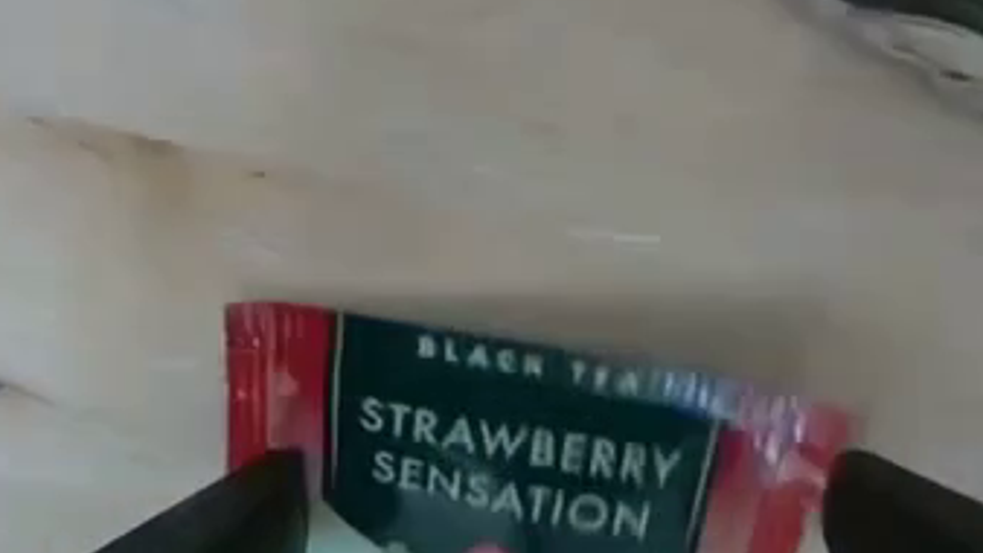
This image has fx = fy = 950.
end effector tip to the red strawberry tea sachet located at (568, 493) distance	1 centimeter
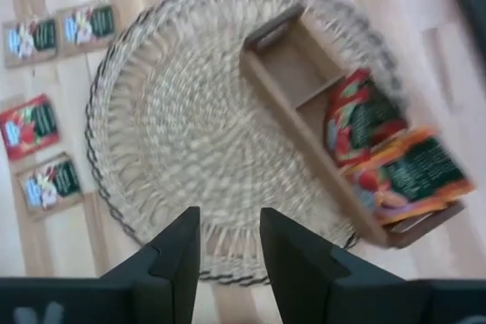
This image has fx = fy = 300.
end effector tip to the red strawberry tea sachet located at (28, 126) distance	37 centimeters
